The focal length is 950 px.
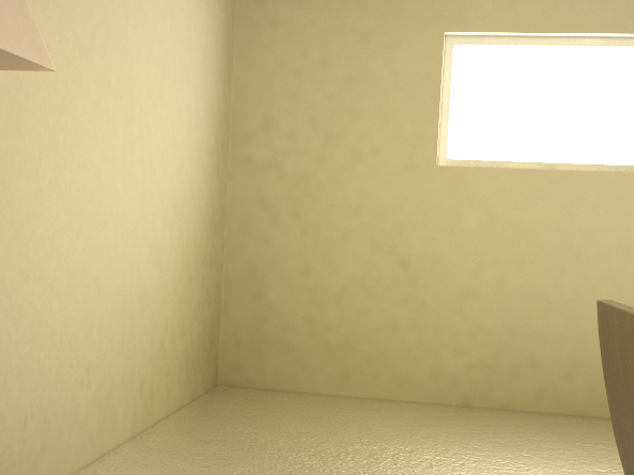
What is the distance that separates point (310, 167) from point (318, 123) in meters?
0.29

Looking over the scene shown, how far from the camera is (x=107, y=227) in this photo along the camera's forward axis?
4190 mm

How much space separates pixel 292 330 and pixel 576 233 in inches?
75.0

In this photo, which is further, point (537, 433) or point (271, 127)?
point (271, 127)

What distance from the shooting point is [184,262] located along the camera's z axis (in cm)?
541

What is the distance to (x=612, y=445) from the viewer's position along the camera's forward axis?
17.0ft

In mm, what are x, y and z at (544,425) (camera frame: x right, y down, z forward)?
(1344, 1114, 5638)

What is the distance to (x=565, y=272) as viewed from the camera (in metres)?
5.99

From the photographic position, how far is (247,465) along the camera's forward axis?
14.0ft

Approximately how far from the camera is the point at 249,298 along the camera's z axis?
6.29 m

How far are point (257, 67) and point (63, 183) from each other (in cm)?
280

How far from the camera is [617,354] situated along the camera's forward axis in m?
1.12

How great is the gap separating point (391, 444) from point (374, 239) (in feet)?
5.47

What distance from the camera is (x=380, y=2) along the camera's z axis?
20.2 ft

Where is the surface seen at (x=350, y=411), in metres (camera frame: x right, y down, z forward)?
(0.20, 1.05, 5.71)

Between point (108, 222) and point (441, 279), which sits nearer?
point (108, 222)

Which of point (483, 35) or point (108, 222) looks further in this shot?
point (483, 35)

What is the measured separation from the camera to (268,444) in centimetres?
470

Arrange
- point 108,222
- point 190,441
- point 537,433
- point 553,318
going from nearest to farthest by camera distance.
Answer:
1. point 108,222
2. point 190,441
3. point 537,433
4. point 553,318

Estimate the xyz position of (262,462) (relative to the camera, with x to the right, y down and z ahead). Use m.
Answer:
(-0.25, 1.04, 4.33)

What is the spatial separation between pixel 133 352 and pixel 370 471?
1289 millimetres

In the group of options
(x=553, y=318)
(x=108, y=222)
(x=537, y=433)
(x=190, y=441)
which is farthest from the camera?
(x=553, y=318)

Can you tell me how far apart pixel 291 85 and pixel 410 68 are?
2.54 feet
